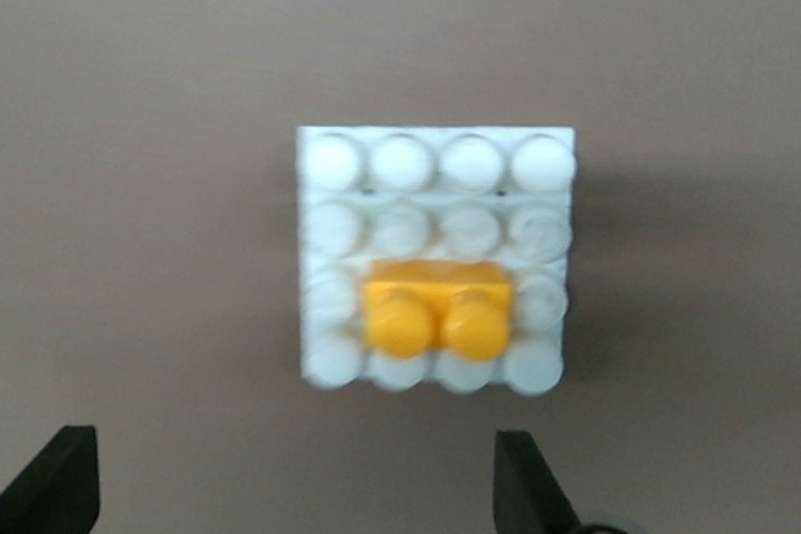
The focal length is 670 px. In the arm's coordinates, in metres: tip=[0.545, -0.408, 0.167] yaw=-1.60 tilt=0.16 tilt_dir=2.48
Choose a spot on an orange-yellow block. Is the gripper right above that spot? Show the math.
Orange-yellow block: at (423, 304)
Spot straight below the gripper: (351, 249)
Gap right in the image ≈ 0.033 m
Gap up in the image ≈ -0.015 m
Image right, in the arm's axes = (cos(yaw), sin(yaw)) = (cos(-1.60), sin(-1.60)) = (-0.029, -1.000)
Image up, in the arm's axes = (-sin(yaw), cos(yaw)) = (1.000, -0.029)
Move = gap right × image right + gap up × image up = 0.033 × (-0.029, -1.000) + (-0.015) × (1.000, -0.029) = (-0.016, -0.033) m
New position = tip + move = (0.545, -0.408) + (-0.016, -0.033) = (0.529, -0.441) m
Distance to move = √((-0.016)² + (-0.033)²) = 0.037 m
Lined up (within 0.02 m)? 0.037 ≥ 0.02, so no
